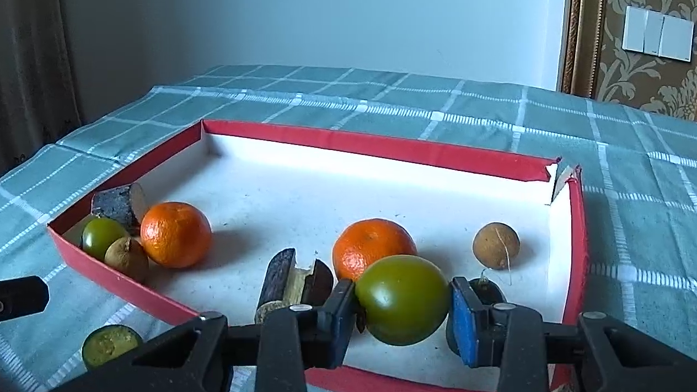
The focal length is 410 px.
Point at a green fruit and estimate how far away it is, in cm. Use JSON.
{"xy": [402, 294], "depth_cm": 12.3}
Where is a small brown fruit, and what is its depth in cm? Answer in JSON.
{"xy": [497, 244], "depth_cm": 22.5}
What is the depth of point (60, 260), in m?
0.224
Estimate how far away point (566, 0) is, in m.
0.661
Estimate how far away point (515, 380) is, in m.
0.064
